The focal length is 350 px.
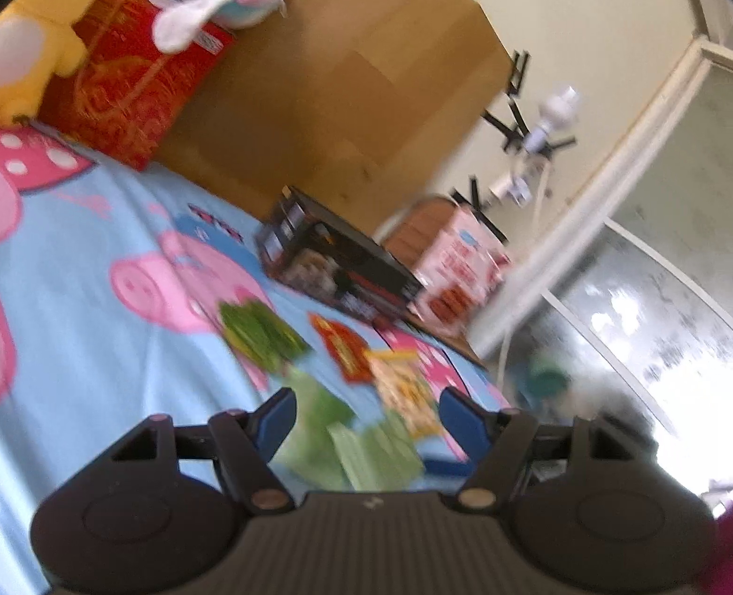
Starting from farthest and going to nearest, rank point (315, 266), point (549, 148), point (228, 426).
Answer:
1. point (549, 148)
2. point (315, 266)
3. point (228, 426)

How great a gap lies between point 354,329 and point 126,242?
0.868 ft

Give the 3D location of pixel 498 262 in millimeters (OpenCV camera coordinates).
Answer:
(280, -77, 705)

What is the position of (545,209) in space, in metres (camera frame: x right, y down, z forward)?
(0.446, -0.224, 0.780)

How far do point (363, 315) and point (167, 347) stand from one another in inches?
11.06

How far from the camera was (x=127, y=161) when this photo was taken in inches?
12.44

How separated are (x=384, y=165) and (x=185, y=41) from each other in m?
0.381

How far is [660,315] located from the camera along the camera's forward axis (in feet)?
1.897

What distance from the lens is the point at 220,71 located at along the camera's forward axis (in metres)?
0.383

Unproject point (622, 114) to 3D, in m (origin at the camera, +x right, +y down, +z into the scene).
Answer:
(0.698, -0.516, 0.673)

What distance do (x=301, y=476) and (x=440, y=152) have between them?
1.830 feet

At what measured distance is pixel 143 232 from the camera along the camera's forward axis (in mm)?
239

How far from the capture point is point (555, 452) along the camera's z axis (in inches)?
3.20

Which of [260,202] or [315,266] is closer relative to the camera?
[315,266]

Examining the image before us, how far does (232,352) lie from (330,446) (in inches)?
3.41

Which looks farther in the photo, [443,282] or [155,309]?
[443,282]

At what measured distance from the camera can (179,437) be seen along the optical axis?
80 millimetres

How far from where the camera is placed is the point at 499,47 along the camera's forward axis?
0.482 m

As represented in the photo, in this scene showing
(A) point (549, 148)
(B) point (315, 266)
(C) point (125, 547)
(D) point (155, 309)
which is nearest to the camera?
(C) point (125, 547)

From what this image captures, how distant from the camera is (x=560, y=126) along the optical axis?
0.508 meters

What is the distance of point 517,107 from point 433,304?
1.448 ft

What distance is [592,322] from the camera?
27.80 inches
